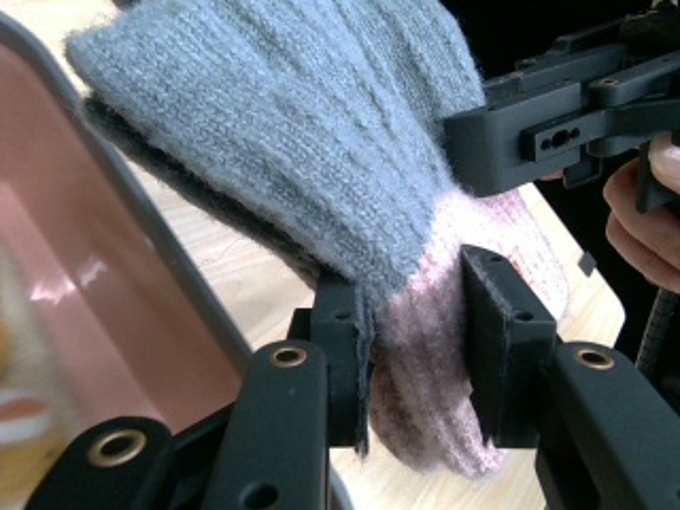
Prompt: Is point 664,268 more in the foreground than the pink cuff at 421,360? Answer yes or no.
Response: no

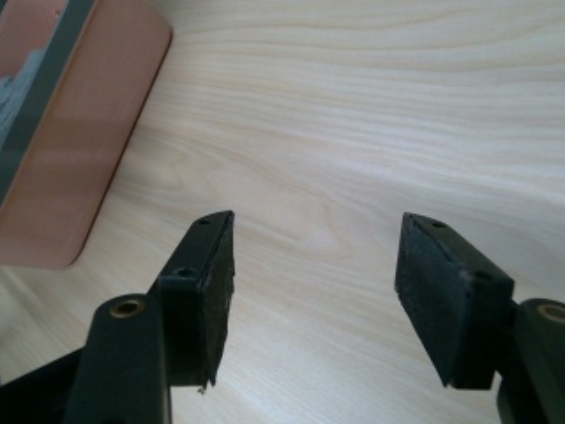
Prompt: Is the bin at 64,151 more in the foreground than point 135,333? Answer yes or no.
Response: no

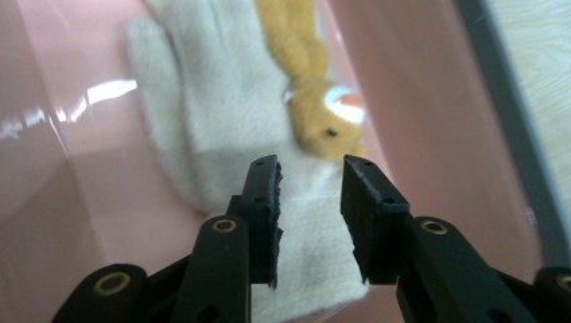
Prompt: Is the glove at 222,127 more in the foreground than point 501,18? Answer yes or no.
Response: yes

